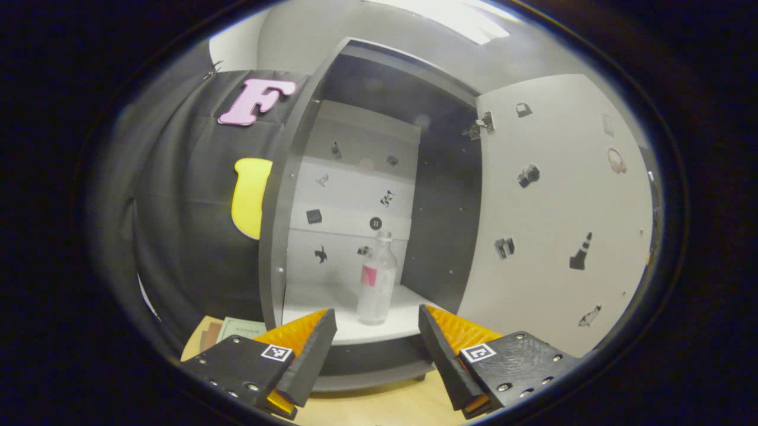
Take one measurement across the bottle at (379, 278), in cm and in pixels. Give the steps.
Physical span ≈ 6.1 cm
Endpoints: (361, 276), (395, 280)
Span in the image = √((395 − 361)² + (280 − 276)²) = 34 px
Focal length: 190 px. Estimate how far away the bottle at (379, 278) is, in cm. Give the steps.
Distance from the camera = focal length × physical span ÷ span in the image = 190 × 6.1 ÷ 34 = 34.1 cm
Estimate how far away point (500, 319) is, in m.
0.240
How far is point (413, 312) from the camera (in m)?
0.391
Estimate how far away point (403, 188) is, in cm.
61.4
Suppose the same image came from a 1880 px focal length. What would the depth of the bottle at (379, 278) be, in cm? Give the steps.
Distance from the camera = focal length × physical span ÷ span in the image = 1880 × 6.1 ÷ 34 = 337.3 cm
